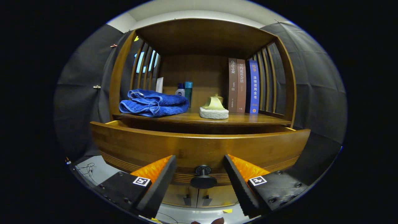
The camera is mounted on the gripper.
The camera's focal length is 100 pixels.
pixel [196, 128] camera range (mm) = 218
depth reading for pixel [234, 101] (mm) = 381
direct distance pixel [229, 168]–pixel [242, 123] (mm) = 126
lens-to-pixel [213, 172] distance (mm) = 139
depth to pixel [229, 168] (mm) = 109
